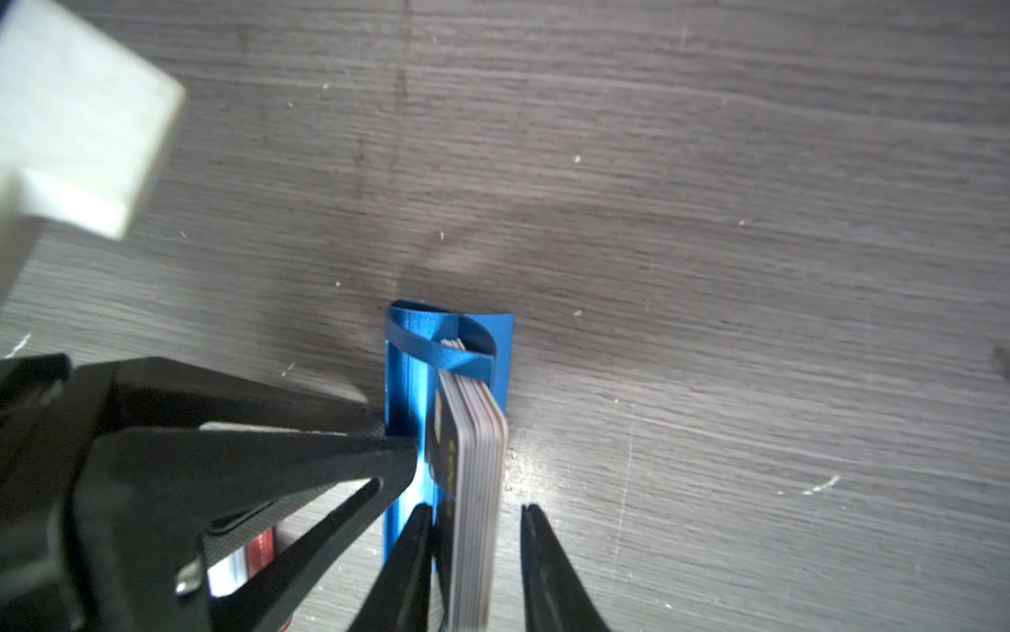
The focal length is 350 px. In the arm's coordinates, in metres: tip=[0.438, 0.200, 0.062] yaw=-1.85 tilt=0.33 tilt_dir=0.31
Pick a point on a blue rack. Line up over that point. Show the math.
Blue rack: pixel (401, 383)
Where the gripper would land: (481, 520)
Gap right in the picture ~ -0.033 m
Gap up in the picture ~ 0.025 m
Picture right, in the arm's axes = (cos(yaw), sin(yaw)) = (cos(-1.85), sin(-1.85)) = (-0.276, -0.961)
Picture up, in the arm's axes = (-sin(yaw), cos(yaw)) = (0.961, -0.276)
Move = gap right * picture right + gap up * picture up = -0.033 * (-0.276, -0.961) + 0.025 * (0.961, -0.276) = (0.033, 0.025) m
New position = tip + move = (0.438, 0.200) + (0.033, 0.025) = (0.471, 0.225) m
Length of the move = sqrt(0.033**2 + 0.025**2) = 0.041 m
Already lined up (within 0.02 m)? 0.041 >= 0.02, so no
